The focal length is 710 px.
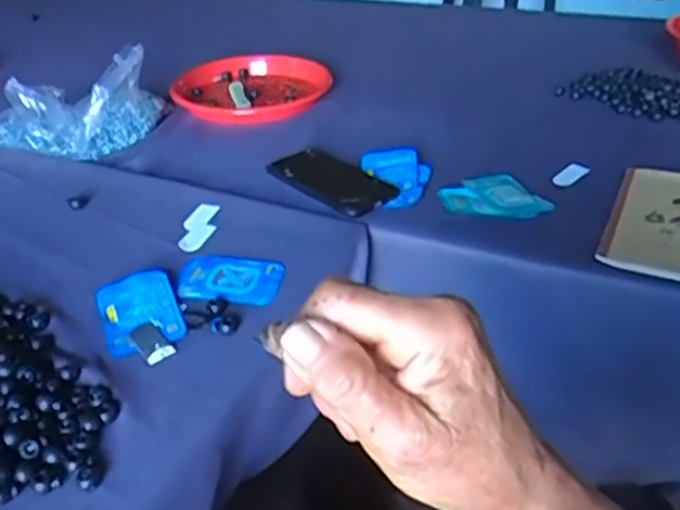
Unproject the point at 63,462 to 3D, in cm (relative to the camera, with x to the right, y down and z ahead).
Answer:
(-18.6, 14.0, 46.9)

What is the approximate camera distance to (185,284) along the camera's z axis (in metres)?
0.646

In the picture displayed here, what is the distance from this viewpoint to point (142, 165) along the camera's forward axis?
844 mm

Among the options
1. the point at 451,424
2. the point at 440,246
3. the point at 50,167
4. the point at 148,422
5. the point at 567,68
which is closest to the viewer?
the point at 451,424

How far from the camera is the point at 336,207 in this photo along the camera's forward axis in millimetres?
746

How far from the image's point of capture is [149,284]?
0.632m

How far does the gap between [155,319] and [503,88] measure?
681mm

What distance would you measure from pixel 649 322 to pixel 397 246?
248 millimetres

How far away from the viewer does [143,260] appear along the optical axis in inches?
26.97

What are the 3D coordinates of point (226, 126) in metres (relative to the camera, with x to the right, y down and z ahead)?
(-0.155, -0.174, 0.954)

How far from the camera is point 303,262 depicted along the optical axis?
0.686m

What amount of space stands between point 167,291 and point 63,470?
0.199 m

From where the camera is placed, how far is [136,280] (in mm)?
634

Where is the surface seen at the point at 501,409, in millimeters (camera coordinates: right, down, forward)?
(56, 53, 247)

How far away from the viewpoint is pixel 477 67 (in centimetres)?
109.0

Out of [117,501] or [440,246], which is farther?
[440,246]

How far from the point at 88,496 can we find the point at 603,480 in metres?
0.598

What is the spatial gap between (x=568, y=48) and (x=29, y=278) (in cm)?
85.8

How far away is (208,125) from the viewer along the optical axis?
3.139 feet

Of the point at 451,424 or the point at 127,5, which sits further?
the point at 127,5

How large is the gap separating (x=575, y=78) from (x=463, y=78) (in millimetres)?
165

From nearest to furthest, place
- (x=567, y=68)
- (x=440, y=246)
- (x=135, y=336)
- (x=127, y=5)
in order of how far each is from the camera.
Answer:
(x=135, y=336) < (x=440, y=246) < (x=567, y=68) < (x=127, y=5)

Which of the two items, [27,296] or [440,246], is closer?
[27,296]
